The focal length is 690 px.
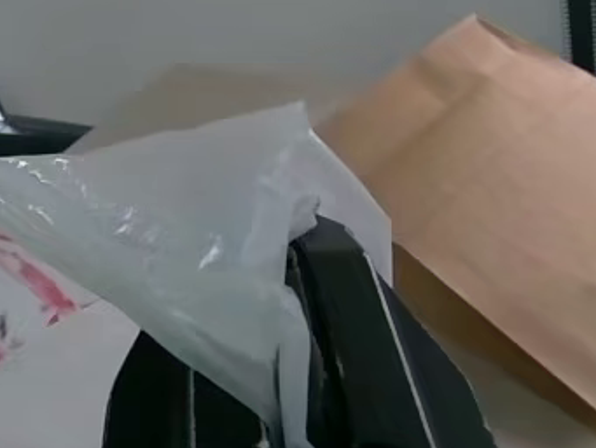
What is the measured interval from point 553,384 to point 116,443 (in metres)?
0.39

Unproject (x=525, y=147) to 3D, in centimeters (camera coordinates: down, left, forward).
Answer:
(-5.0, -14.4, 46.9)

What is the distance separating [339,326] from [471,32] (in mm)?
494

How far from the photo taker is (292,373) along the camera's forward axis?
0.07m

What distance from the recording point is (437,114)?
0.48m

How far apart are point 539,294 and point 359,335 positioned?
373 mm

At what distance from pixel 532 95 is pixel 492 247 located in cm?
12.2

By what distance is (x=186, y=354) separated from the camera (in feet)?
0.22

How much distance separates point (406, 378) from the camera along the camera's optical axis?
0.07 m

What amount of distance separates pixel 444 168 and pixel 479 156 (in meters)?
0.03

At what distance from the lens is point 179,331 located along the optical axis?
0.07m

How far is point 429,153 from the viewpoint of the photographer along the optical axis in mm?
466

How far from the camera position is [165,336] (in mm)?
68

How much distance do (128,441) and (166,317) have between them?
0.043 feet

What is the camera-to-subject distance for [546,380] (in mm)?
412

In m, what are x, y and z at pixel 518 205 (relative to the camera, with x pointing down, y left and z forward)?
(-0.012, -0.133, 0.449)

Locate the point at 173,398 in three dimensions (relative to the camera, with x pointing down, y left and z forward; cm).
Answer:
(1.6, 1.1, 6.3)

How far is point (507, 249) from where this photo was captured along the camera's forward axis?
17.09 inches
